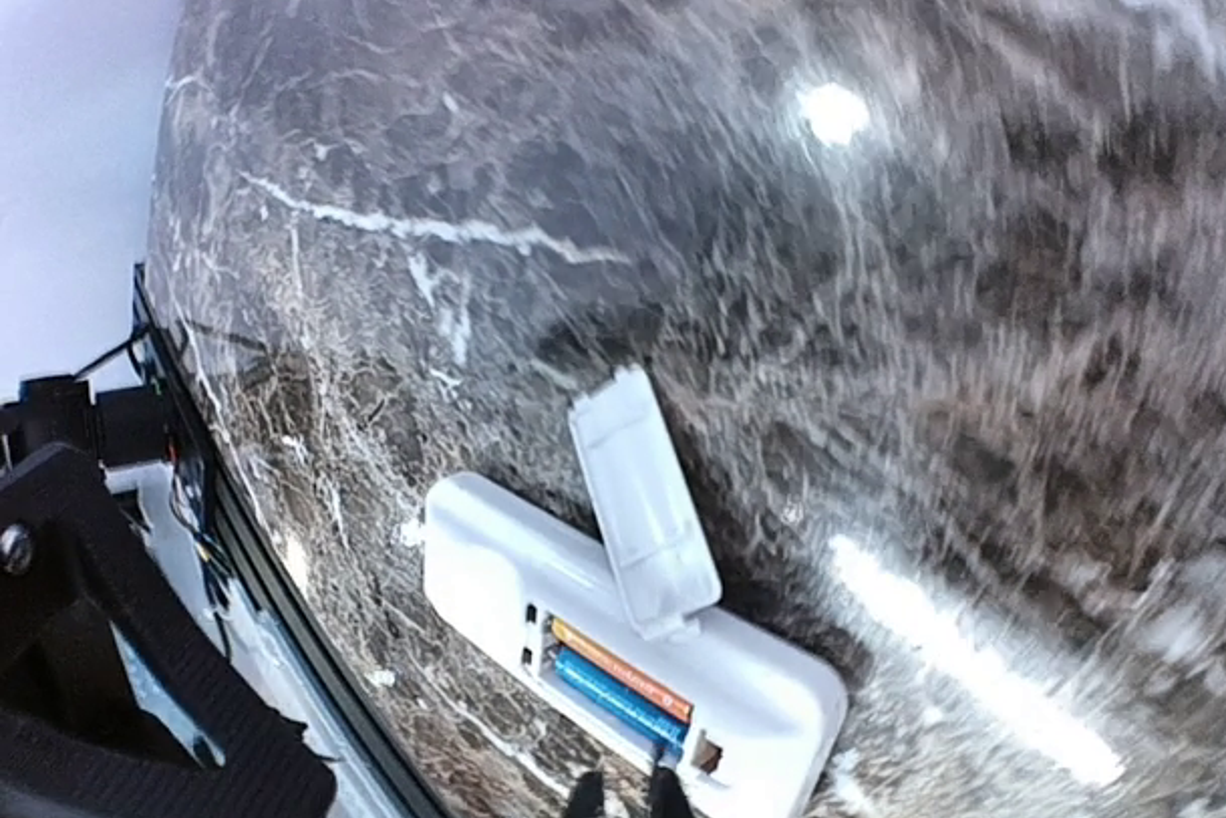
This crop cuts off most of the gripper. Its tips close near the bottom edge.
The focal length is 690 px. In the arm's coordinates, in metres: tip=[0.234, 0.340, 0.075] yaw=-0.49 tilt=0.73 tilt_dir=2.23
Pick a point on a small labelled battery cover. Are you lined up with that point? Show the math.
Small labelled battery cover: at (655, 544)
Where the gripper would land, going straight down: (782, 675)
Error right in the picture ≈ -0.033 m
Error up in the picture ≈ 0.021 m
Picture right, in the arm's axes = (cos(yaw), sin(yaw)) = (cos(-0.49), sin(-0.49)) = (0.882, -0.471)
Picture up, in the arm's axes = (-sin(yaw), cos(yaw)) = (0.471, 0.882)
Move = error right × picture right + error up × picture up = -0.033 × (0.882, -0.471) + 0.021 × (0.471, 0.882) = (-0.019, 0.034) m
Target = tip + move = (0.234, 0.340) + (-0.019, 0.034) = (0.215, 0.374) m
Distance to move = √((-0.019)² + 0.034²) = 0.039 m
Lined up (within 0.02 m)? 0.039 ≥ 0.02, so no
